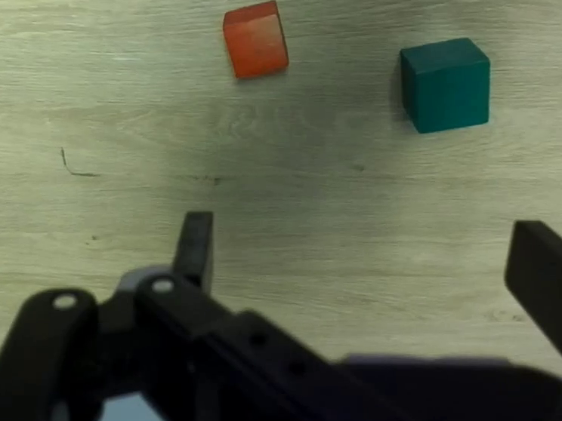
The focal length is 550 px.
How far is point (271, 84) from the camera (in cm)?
43.2
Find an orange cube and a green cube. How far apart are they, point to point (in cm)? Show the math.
Orange cube: at (253, 23), depth: about 38.8 cm
Green cube: at (444, 68), depth: about 37.4 cm
Difference in the image plane: about 13.3 cm
Depth difference = 38.8 - 37.4 = 1.4 cm
Distance = sqrt(difference in the image plane^2 + depth difference^2) = sqrt(13.3^2 + 1.4^2) = 13.4 cm
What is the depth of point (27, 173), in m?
0.479
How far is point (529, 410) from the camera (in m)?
0.086
